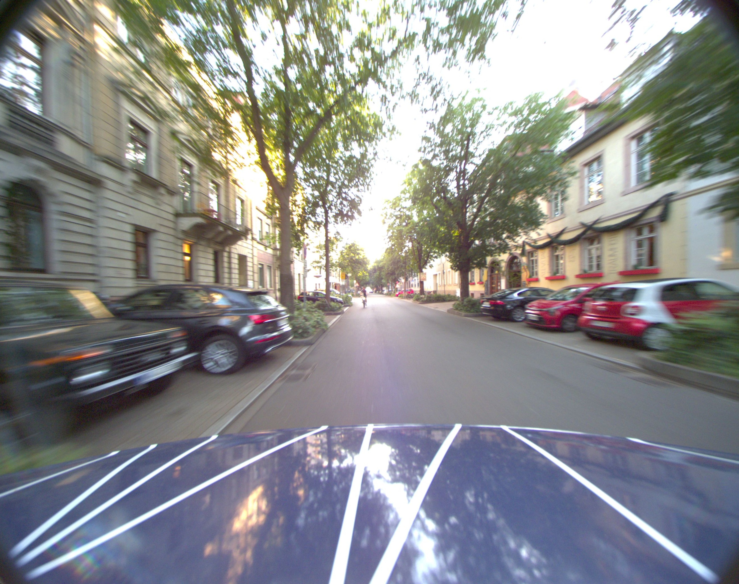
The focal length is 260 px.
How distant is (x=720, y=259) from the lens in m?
8.47

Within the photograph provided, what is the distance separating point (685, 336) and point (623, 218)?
34.2ft

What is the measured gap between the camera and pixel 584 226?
13.7m

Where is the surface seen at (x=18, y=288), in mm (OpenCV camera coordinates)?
(-8381, -149, 6176)

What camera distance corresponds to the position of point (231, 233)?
13.7 m

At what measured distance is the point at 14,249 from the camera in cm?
631

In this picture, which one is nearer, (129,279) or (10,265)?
(10,265)

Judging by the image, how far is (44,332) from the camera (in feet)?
10.3

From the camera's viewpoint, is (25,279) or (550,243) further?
(550,243)

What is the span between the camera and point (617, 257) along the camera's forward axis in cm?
1200

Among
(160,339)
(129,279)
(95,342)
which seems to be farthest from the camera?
(129,279)

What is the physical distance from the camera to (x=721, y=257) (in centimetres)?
844

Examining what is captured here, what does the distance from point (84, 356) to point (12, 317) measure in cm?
211

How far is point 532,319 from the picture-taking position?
8.75 metres

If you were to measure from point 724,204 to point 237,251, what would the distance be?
1835 cm

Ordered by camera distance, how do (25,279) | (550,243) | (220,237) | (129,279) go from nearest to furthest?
(25,279) < (129,279) < (220,237) < (550,243)

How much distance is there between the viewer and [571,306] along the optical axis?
26.5ft

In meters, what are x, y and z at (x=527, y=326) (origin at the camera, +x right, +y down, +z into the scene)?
(5.56, 1.14, 9.23)

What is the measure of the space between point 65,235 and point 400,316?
13299mm

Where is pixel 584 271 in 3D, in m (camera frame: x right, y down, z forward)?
(11.20, -1.21, 13.59)

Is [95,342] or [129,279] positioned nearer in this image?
[95,342]

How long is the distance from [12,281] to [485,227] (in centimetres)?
1502

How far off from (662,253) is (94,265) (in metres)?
19.9
